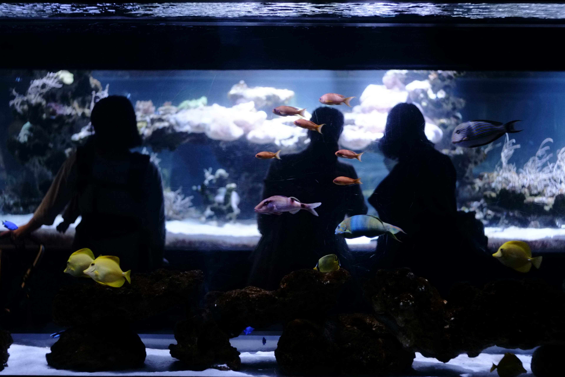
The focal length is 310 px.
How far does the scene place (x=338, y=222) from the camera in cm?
373

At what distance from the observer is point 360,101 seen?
149 inches

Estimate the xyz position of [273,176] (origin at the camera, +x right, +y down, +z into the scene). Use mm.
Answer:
(-114, -145, 3732)

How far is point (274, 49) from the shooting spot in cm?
381

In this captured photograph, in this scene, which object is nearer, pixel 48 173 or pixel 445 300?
pixel 445 300

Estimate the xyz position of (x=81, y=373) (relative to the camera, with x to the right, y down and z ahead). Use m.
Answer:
(-1.82, 1.67, 2.77)

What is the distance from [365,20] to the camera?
3.58 m

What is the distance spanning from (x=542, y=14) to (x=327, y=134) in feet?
8.81

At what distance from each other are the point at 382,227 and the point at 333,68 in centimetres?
203

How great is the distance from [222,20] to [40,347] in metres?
4.27

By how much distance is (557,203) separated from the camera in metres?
3.79

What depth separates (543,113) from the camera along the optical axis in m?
3.90

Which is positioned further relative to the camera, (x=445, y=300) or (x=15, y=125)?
(x=15, y=125)

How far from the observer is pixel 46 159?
390 centimetres

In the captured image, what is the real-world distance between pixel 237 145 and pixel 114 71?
1.86 metres

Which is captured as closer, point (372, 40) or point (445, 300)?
point (445, 300)

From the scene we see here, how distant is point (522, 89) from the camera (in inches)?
154

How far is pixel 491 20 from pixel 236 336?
456 cm

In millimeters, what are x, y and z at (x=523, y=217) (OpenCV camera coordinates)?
(2967, 354, 3781)

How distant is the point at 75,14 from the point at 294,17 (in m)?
2.50

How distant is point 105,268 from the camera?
2783mm
